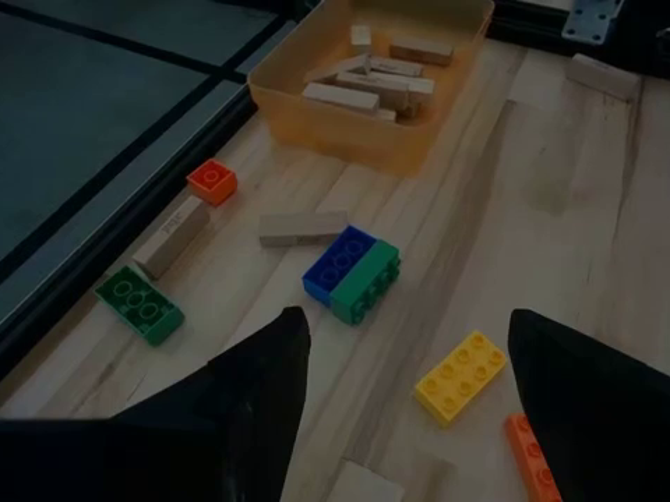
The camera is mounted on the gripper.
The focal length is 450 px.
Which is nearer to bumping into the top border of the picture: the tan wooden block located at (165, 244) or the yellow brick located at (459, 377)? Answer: The tan wooden block.
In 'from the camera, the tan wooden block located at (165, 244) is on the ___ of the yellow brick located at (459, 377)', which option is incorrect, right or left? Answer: Right.
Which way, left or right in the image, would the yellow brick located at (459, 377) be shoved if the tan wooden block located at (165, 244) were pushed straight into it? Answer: Right.
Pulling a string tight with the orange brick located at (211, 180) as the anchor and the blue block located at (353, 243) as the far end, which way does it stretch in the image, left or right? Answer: Right.
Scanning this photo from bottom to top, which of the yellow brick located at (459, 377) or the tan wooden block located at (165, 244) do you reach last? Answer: The tan wooden block.
